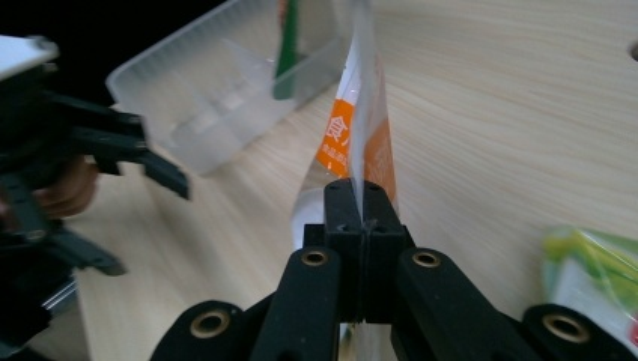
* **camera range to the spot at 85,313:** 28.4 cm
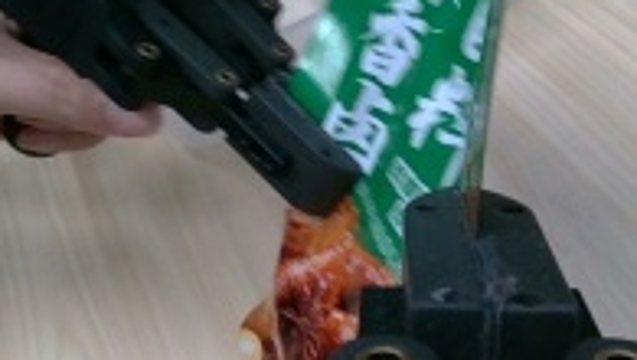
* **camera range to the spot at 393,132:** 18.8 cm
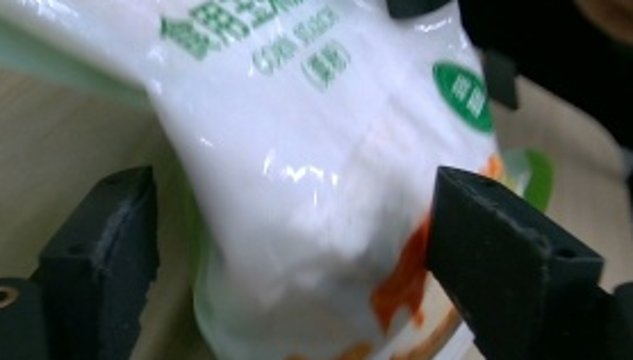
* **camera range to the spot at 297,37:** 11.4 cm
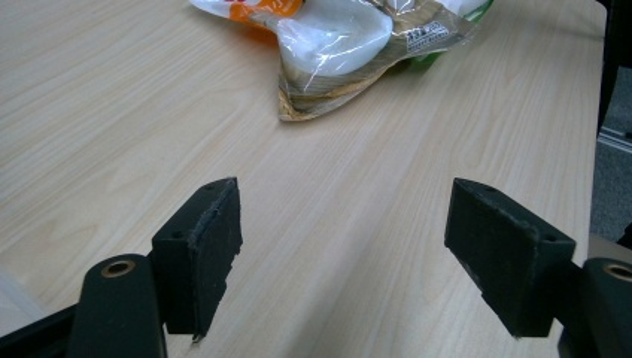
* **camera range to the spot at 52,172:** 19.4 cm
